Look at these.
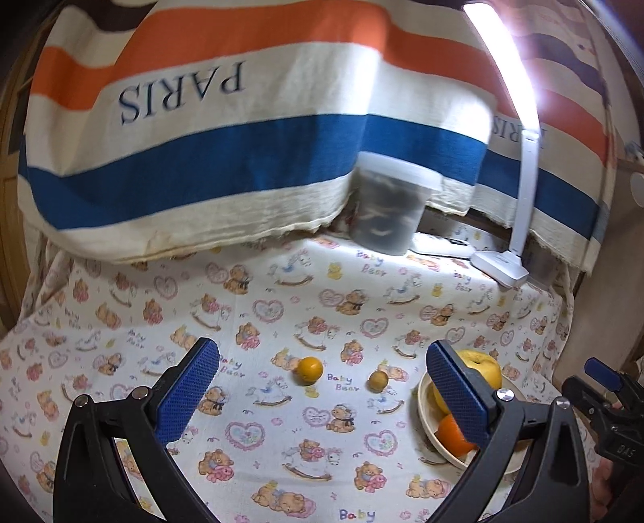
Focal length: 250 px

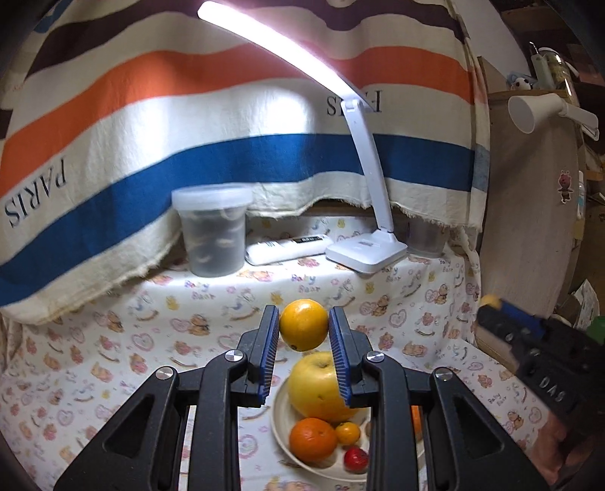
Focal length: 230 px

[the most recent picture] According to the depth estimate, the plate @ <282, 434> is 18.9 cm from the camera.
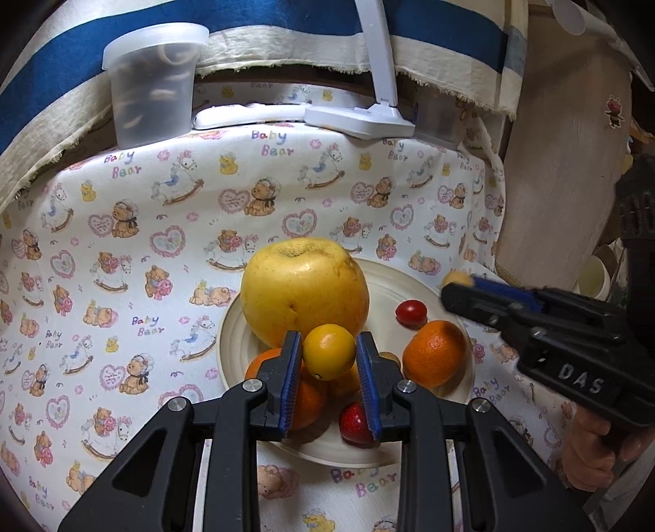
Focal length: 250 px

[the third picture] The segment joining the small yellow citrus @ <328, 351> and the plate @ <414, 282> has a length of 15.4 cm.
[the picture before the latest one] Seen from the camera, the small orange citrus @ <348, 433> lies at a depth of 18.1 cm.
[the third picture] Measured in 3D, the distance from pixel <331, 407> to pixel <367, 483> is 5.9 cm.
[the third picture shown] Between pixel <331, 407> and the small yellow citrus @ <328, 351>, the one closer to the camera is the small yellow citrus @ <328, 351>.
